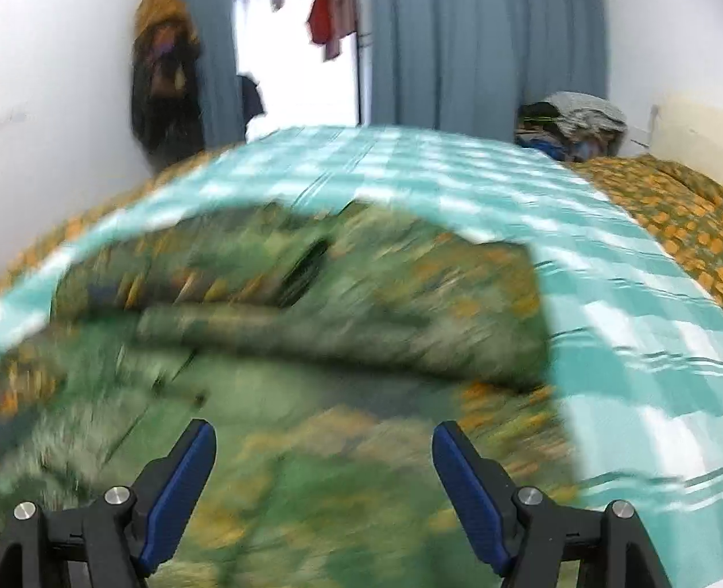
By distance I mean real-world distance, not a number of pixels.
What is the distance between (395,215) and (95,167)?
2.300 meters

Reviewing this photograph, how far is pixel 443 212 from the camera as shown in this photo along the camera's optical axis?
60.7 centimetres

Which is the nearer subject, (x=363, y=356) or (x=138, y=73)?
(x=363, y=356)

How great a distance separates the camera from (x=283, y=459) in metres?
0.164

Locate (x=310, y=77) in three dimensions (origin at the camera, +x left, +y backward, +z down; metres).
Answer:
(0.388, -2.662, -1.910)

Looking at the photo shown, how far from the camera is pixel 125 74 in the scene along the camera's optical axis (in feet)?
5.570

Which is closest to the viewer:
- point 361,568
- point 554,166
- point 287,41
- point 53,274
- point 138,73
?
point 361,568

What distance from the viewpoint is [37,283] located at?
38.6cm

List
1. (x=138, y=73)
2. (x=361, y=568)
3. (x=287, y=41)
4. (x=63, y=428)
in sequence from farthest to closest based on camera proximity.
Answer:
(x=287, y=41), (x=138, y=73), (x=63, y=428), (x=361, y=568)

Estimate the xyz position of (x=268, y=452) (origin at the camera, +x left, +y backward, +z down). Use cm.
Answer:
(4.8, -16.7, 8.3)

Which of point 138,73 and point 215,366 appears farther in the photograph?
point 138,73

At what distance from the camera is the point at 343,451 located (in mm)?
171

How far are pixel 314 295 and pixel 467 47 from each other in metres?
2.305

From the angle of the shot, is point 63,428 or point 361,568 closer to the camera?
point 361,568

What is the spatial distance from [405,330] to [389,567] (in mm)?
149

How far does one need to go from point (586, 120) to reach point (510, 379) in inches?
89.55

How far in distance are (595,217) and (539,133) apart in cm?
159.3

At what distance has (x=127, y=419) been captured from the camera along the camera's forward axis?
0.580 ft

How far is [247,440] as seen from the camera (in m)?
0.174

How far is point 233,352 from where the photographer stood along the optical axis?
241mm

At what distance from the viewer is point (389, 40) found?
1.872 metres

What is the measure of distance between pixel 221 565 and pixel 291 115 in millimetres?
3293

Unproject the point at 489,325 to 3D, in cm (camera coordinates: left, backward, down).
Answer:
(-9.2, -23.9, 2.1)
